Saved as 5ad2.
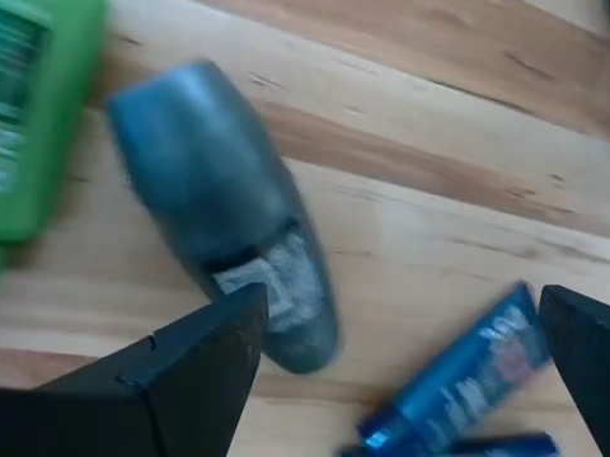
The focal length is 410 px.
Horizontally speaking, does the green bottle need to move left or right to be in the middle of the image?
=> Right.
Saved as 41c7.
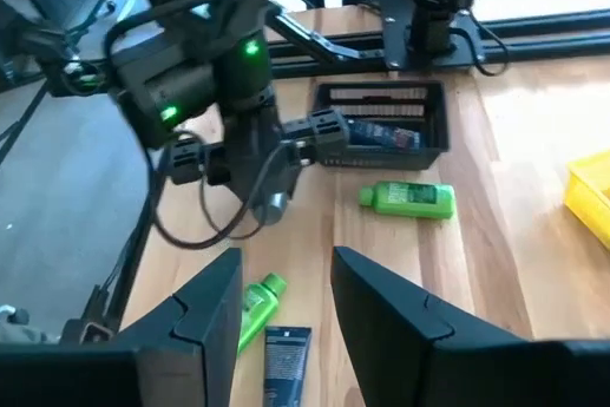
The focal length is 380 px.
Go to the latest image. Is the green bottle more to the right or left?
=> Right.
